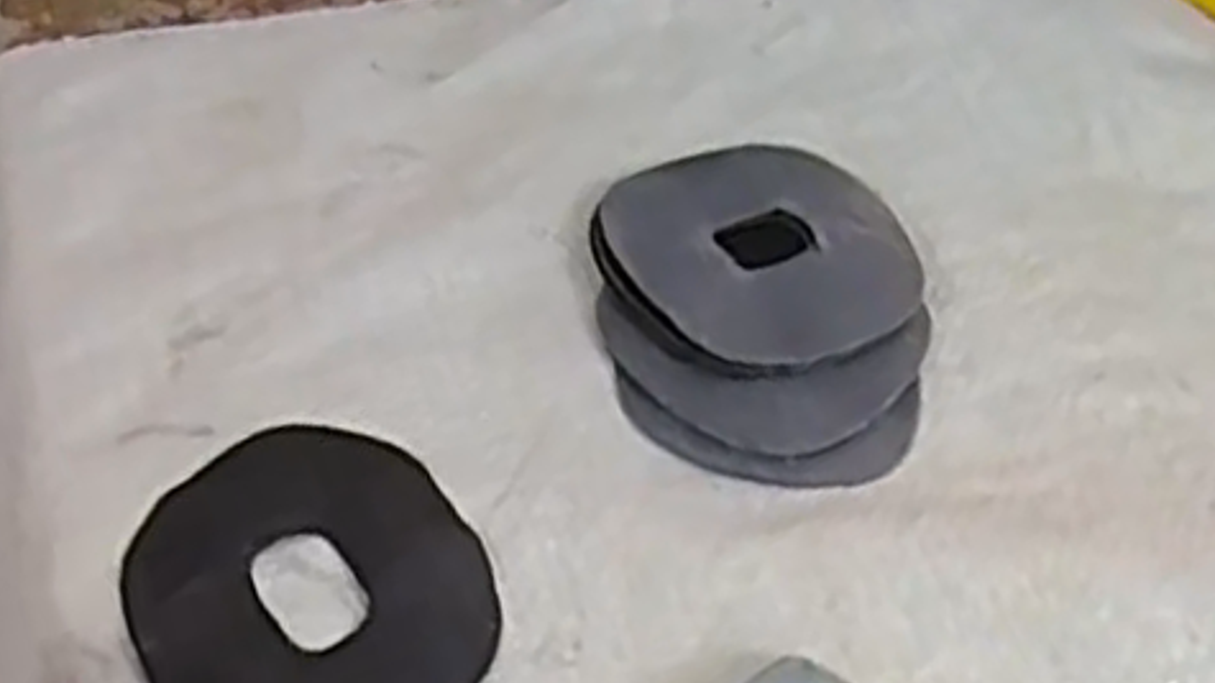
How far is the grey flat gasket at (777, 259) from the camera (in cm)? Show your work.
Endpoints: (595, 261), (921, 261)
Actual span ≈ 8.9 cm
Span in the image = 921 - 595 = 326 px
Focal length ≈ 1550 px
Distance = focal length × actual span / span in the image = 1550 × 8.9 / 326 = 42.3 cm
